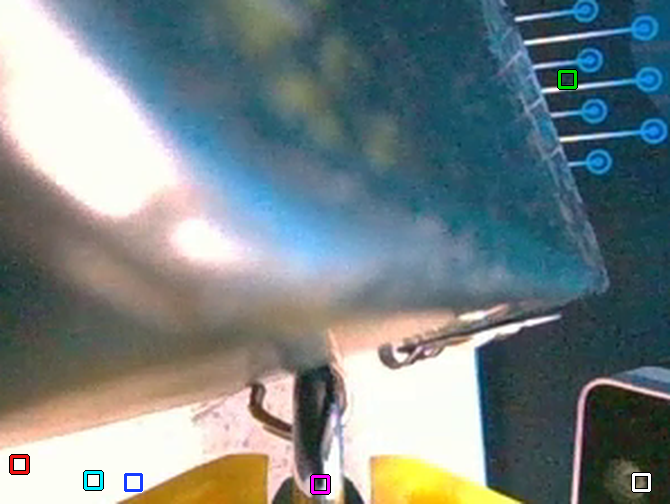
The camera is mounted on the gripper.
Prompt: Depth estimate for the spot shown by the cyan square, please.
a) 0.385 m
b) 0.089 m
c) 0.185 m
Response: c) 0.185 m

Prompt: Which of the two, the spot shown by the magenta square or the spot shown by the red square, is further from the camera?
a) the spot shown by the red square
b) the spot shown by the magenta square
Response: a) the spot shown by the red square

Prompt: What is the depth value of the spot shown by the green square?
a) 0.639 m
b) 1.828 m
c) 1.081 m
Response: a) 0.639 m

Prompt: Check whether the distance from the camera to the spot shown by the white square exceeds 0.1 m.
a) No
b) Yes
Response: b) Yes

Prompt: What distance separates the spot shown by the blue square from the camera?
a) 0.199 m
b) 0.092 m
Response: a) 0.199 m

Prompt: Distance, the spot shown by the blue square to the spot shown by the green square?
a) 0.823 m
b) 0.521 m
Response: b) 0.521 m

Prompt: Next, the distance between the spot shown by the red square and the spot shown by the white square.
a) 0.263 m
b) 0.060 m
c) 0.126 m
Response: c) 0.126 m

